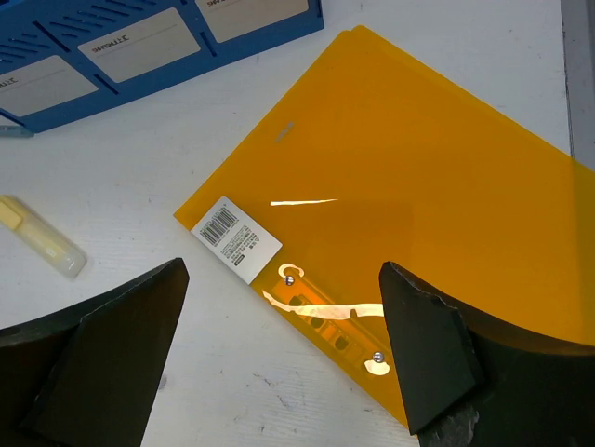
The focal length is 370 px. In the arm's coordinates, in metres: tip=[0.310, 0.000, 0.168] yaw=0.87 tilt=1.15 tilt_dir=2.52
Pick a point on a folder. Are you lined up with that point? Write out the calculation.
Folder: pixel (378, 163)
Going straight down, the gripper lands at: (321, 297)
Offset right in the image ≈ 0.051 m
Offset up in the image ≈ 0.111 m
Image right, in the arm's axes = (cos(yaw), sin(yaw)) = (cos(0.87), sin(0.87)) = (0.645, 0.764)
Image up, in the arm's axes = (-sin(yaw), cos(yaw)) = (-0.764, 0.645)
Move = offset right * image right + offset up * image up = 0.051 * (0.645, 0.764) + 0.111 * (-0.764, 0.645) = (-0.052, 0.111) m
New position = tip + move = (0.310, 0.000) + (-0.052, 0.111) = (0.258, 0.111) m
Distance to move = sqrt((-0.052)^2 + 0.111^2) = 0.123 m
Lined up (within 0.02 m)? 0.123 >= 0.02, so no
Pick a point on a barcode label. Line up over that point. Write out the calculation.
Barcode label: pixel (224, 221)
Going straight down, the gripper lands at: (321, 297)
Offset right in the image ≈ -0.081 m
Offset up in the image ≈ 0.064 m
Image right, in the arm's axes = (cos(yaw), sin(yaw)) = (cos(0.87), sin(0.87)) = (0.645, 0.764)
Image up, in the arm's axes = (-sin(yaw), cos(yaw)) = (-0.764, 0.645)
Move = offset right * image right + offset up * image up = -0.081 * (0.645, 0.764) + 0.064 * (-0.764, 0.645) = (-0.101, -0.021) m
New position = tip + move = (0.310, 0.000) + (-0.101, -0.021) = (0.209, -0.021) m
Distance to move = sqrt((-0.101)^2 + (-0.021)^2) = 0.103 m
Lined up before the move (within 0.02 m)? 0.103 >= 0.02, so no
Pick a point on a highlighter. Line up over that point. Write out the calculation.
Highlighter: pixel (38, 235)
Going straight down, the gripper lands at: (321, 297)
Offset right in the image ≈ -0.263 m
Offset up in the image ≈ 0.058 m
Image right, in the arm's axes = (cos(yaw), sin(yaw)) = (cos(0.87), sin(0.87)) = (0.645, 0.764)
Image up, in the arm's axes = (-sin(yaw), cos(yaw)) = (-0.764, 0.645)
Move = offset right * image right + offset up * image up = -0.263 * (0.645, 0.764) + 0.058 * (-0.764, 0.645) = (-0.214, -0.164) m
New position = tip + move = (0.310, 0.000) + (-0.214, -0.164) = (0.096, -0.164) m
Distance to move = sqrt((-0.214)^2 + (-0.164)^2) = 0.270 m
Lined up before the move (within 0.02 m)? 0.270 >= 0.02, so no
